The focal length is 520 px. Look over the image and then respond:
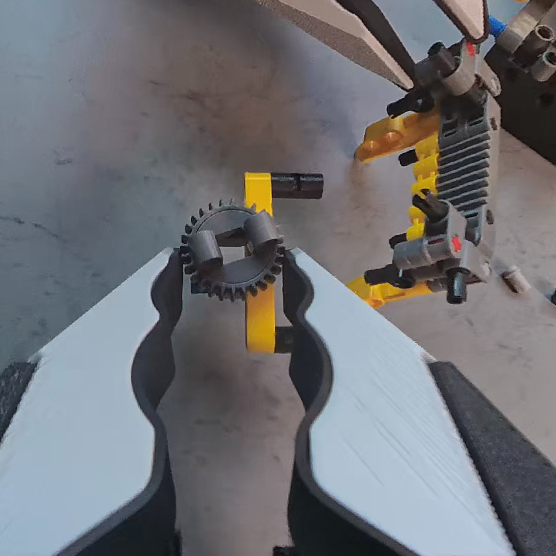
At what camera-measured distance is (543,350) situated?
0.192 m

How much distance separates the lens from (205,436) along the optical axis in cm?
15.7

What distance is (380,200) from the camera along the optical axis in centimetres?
20.3

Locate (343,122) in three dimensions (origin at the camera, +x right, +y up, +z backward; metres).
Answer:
(0.024, 0.061, -0.213)

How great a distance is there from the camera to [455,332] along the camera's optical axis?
18.8cm

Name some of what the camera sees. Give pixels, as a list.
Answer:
- dark grey gear (232, 256)

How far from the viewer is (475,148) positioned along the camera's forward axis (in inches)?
6.35

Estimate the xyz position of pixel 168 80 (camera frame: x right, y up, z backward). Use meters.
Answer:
(-0.044, 0.076, -0.204)

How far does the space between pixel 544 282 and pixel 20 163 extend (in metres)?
0.196

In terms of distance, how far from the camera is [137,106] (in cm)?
19.7

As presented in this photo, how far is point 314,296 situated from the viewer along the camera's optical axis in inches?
4.48

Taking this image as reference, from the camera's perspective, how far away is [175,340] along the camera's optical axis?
167 mm
